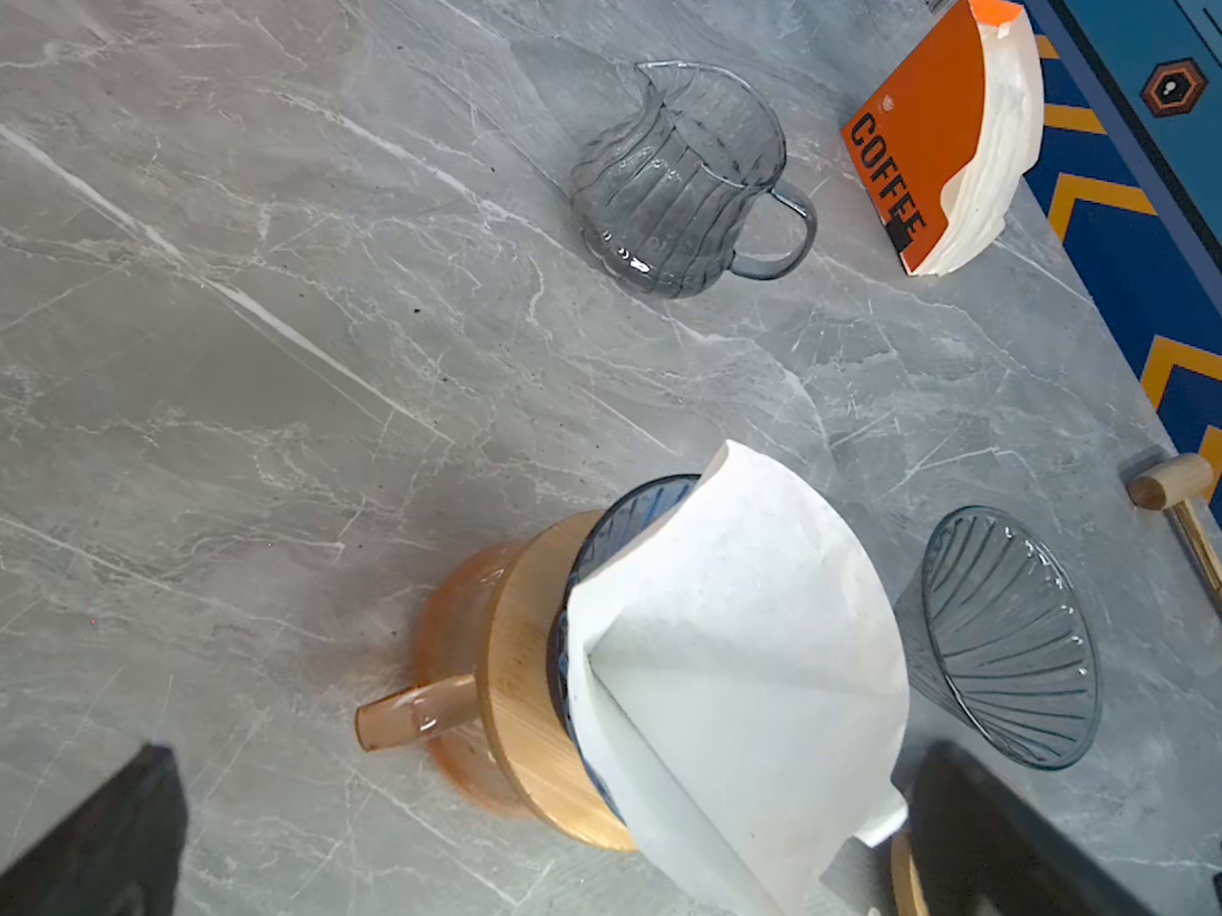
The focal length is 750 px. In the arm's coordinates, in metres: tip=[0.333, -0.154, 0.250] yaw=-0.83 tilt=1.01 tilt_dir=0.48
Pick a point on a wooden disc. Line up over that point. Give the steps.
Wooden disc: pixel (531, 746)
Going straight down, the gripper lands at: (303, 791)
Gap right in the picture ≈ 0.053 m
Gap up in the picture ≈ 0.011 m
Picture right, in the arm's axes = (cos(yaw), sin(yaw)) = (cos(-0.83), sin(-0.83)) = (0.675, -0.738)
Picture up, in the arm's axes = (-sin(yaw), cos(yaw)) = (0.738, 0.675)
Move = gap right × picture right + gap up × picture up = 0.053 × (0.675, -0.738) + 0.011 × (0.738, 0.675) = (0.044, -0.032) m
Target = tip + move = (0.333, -0.154) + (0.044, -0.032) = (0.377, -0.186) m
Length of the move = √(0.044² + (-0.032)²) = 0.054 m
Lined up before the move (within 0.02 m)? 0.054 ≥ 0.02, so no
